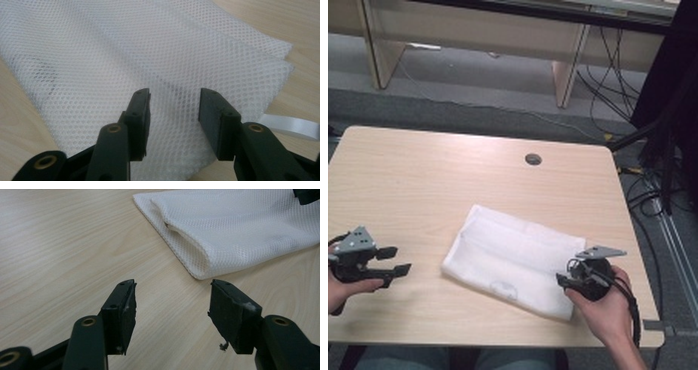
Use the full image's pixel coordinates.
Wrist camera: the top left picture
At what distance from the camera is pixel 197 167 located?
0.311ft

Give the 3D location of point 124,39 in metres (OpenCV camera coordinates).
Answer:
(-0.037, -0.055, 0.173)

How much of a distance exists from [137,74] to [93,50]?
0.057 m

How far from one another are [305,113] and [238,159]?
0.126 metres

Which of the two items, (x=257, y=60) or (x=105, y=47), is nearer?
(x=257, y=60)

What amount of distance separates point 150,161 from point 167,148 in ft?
0.041

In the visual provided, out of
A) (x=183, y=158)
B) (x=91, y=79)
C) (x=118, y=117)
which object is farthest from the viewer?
(x=91, y=79)

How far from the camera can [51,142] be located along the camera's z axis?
0.141 metres

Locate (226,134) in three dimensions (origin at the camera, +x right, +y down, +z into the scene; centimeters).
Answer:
(2.9, 1.9, 7.2)

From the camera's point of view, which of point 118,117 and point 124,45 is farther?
point 124,45

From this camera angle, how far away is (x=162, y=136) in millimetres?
111

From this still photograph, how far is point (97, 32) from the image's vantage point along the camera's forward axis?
0.180m

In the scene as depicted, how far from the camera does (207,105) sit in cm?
9.0

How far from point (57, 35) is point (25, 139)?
11.2 centimetres

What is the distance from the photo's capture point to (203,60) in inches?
5.84

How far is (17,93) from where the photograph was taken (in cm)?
16.4

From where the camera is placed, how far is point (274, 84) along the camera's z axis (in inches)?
4.47

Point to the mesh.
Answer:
[113, 64]
